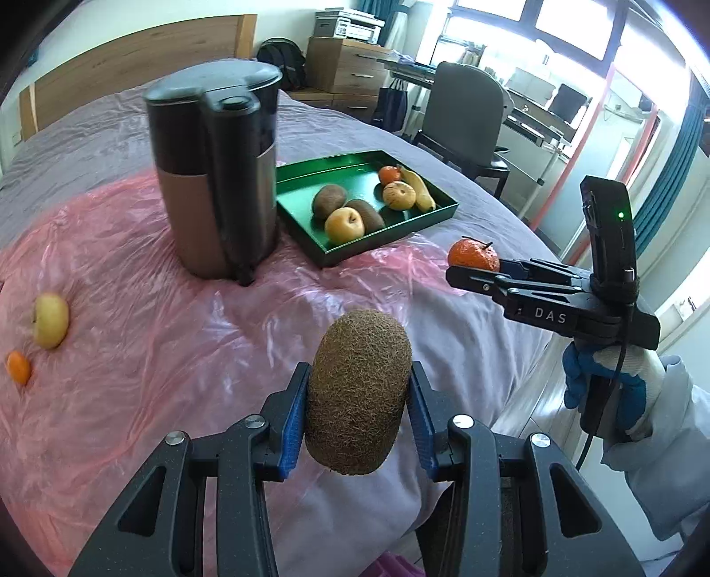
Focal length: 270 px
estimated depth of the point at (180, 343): 22.9 centimetres.
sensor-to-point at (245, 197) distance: 17.2 centimetres.
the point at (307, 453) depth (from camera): 20.1 centimetres.
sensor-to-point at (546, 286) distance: 15.9 centimetres.
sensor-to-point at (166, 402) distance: 19.2 centimetres.
